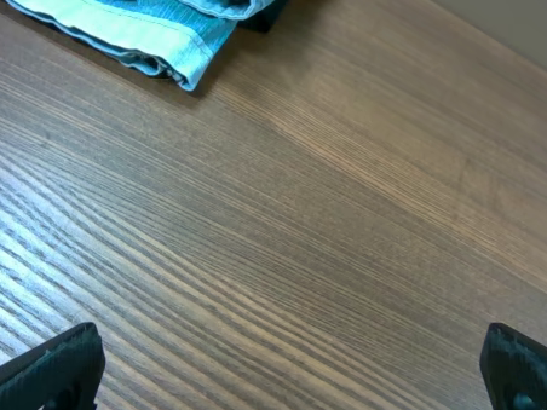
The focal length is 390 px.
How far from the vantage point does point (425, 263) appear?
0.873 feet

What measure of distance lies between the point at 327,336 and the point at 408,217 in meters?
0.117

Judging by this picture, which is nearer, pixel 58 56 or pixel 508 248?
pixel 58 56

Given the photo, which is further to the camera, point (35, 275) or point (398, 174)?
point (398, 174)

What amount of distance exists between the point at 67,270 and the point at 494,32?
1.905ft

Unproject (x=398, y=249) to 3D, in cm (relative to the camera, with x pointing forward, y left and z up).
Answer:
(26.5, -8.6, -3.1)

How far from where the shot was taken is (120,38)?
10.17 inches

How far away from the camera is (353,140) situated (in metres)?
0.311

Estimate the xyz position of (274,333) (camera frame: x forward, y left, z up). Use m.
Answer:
(0.209, -0.001, -0.068)

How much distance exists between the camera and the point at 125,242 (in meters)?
0.211

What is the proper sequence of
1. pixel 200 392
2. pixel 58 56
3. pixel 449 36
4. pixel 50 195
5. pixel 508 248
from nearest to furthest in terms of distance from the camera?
pixel 200 392, pixel 50 195, pixel 58 56, pixel 508 248, pixel 449 36

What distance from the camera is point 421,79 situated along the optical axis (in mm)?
396

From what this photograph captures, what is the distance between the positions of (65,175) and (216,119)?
10.3 centimetres

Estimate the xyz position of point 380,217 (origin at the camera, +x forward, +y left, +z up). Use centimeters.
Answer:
(27.6, -7.7, -0.9)

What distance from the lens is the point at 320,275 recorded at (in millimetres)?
236

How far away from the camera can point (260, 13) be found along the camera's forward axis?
34.1cm

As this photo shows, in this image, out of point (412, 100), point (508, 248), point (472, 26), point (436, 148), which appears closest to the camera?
point (508, 248)

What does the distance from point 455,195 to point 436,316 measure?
0.115 metres

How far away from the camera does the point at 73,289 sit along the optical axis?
191 mm

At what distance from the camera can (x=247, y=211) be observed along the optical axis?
0.245m

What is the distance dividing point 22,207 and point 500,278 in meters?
0.309

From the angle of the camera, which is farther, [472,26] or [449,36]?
[472,26]

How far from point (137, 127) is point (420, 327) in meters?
0.217
